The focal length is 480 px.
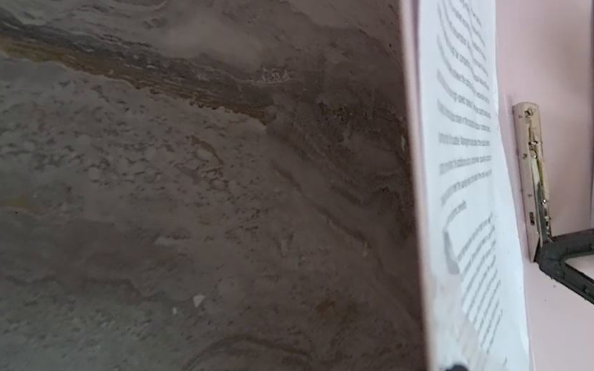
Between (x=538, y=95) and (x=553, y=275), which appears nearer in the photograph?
(x=553, y=275)

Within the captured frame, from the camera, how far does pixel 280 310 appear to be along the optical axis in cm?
19.7

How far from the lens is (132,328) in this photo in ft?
0.565

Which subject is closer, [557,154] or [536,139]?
[536,139]

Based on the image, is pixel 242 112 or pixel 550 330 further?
pixel 550 330

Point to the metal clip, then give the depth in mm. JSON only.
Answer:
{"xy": [534, 170], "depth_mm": 293}

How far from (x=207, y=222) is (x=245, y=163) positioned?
2.3cm

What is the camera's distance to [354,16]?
220 mm

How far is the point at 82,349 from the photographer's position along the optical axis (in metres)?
0.166

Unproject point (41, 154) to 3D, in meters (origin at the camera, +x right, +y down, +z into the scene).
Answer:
(-0.068, -0.010, 0.161)

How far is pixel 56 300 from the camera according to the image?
162 mm

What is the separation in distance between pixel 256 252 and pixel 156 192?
0.132 feet

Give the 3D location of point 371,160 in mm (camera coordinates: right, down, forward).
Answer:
(35, -11, 223)

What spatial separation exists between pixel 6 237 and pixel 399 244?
0.143 meters

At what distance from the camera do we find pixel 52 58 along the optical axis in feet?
0.532

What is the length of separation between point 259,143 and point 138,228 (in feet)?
0.158

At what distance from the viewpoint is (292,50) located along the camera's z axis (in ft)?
0.666

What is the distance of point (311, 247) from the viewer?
8.06 inches
